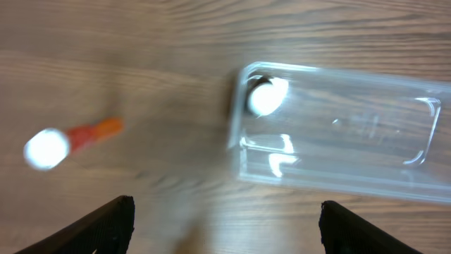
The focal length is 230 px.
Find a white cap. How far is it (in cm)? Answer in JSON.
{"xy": [47, 147], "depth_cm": 22.3}
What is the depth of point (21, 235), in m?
0.395
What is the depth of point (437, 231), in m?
0.378
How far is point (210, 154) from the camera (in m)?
0.361
